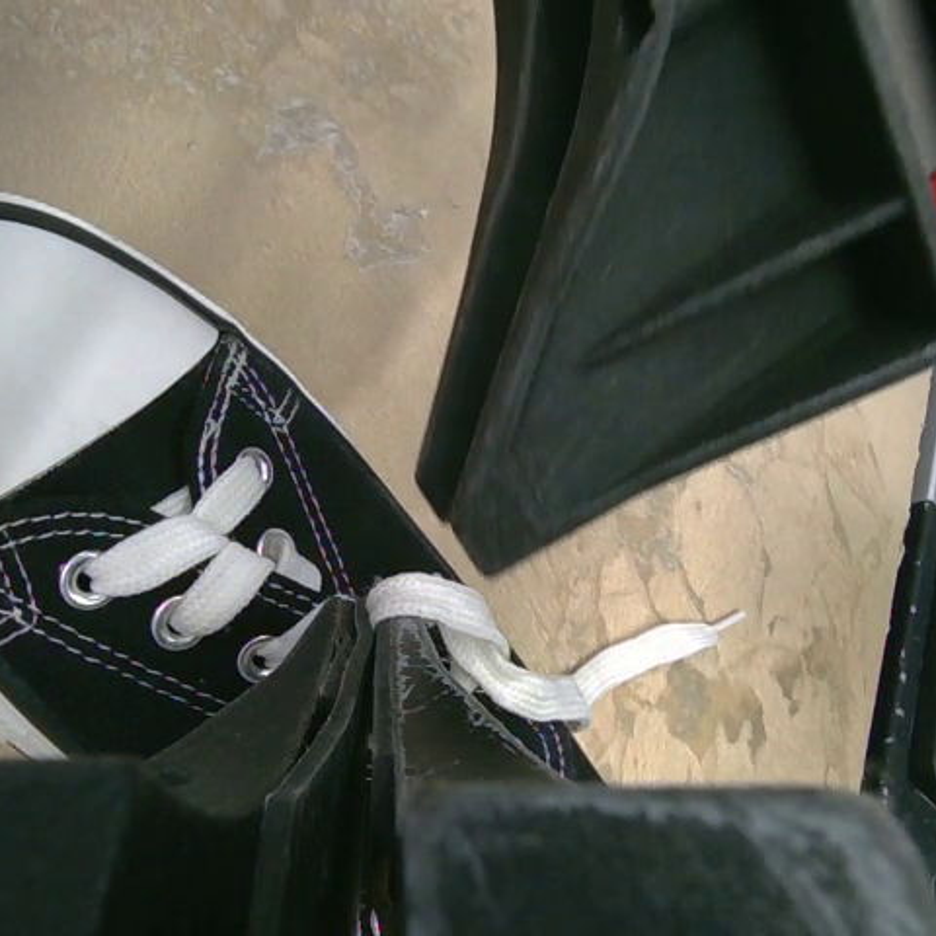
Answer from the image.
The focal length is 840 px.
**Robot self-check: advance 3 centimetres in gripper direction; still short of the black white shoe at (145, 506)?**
No.

